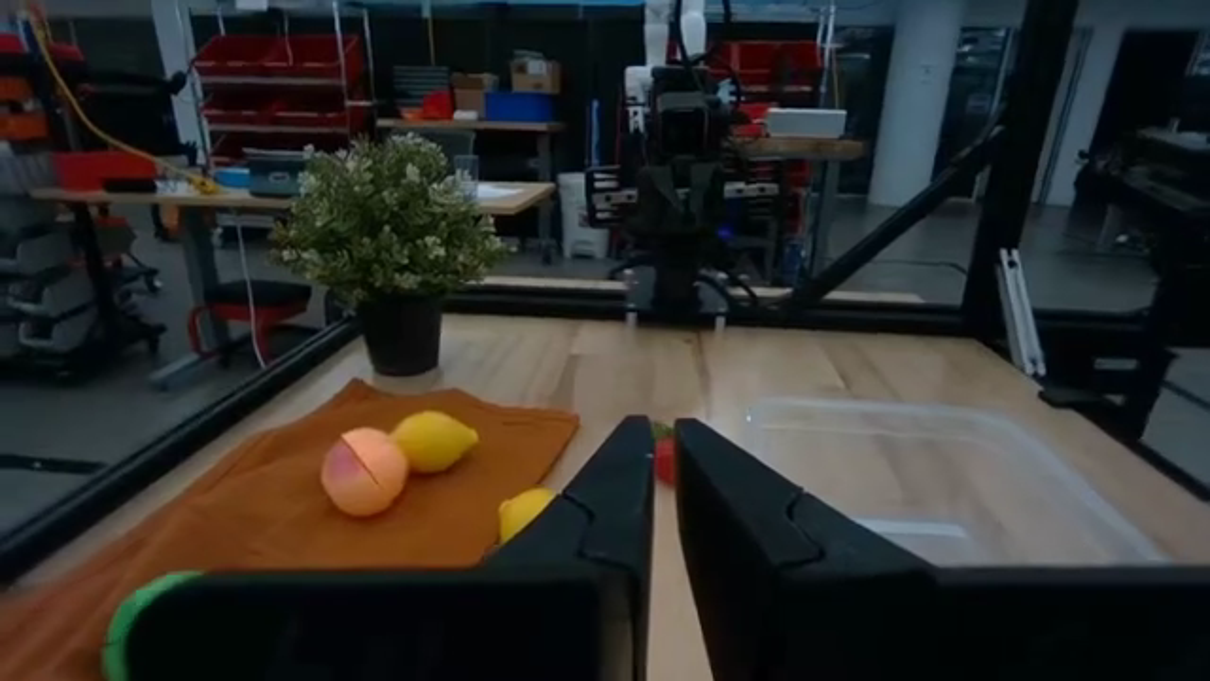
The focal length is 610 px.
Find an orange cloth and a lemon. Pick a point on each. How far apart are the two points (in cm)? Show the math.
Orange cloth: pixel (254, 519), depth: about 36.0 cm
Lemon: pixel (435, 437), depth: about 42.4 cm
Offset across the image: about 9.8 cm
Depth offset = 42.4 - 36.0 = 6.4 cm
Straight-line distance = sqrt(offset across the image^2 + depth offset^2) = sqrt(9.8^2 + 6.4^2) = 11.7 cm
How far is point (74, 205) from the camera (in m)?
2.58
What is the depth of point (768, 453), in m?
0.48
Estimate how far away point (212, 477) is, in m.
0.42
